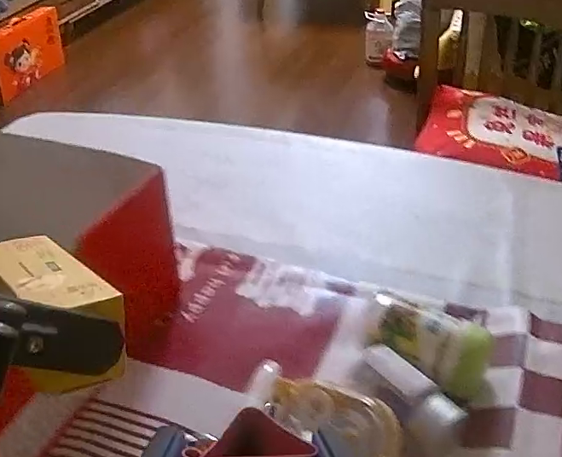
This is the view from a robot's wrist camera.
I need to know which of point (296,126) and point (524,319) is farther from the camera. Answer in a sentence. In terms of distance to the camera, between point (296,126) and point (524,319) the larger belongs to point (296,126).
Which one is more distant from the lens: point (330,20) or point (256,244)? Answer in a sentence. Of point (330,20) and point (256,244), the one sitting further away is point (330,20).
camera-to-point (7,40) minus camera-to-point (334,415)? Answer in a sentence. Taking point (334,415) as the reference, point (7,40) is farther away by 2.18 m.
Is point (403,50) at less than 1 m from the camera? Nope
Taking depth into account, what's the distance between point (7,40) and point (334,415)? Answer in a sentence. Between point (7,40) and point (334,415), the distance is 2.67 m.
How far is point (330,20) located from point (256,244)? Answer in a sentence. The real-world distance between point (330,20) and point (256,244) is approximately 3.09 m.
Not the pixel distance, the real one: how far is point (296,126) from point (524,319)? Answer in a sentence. The distance of point (296,126) from point (524,319) is about 1.97 m.
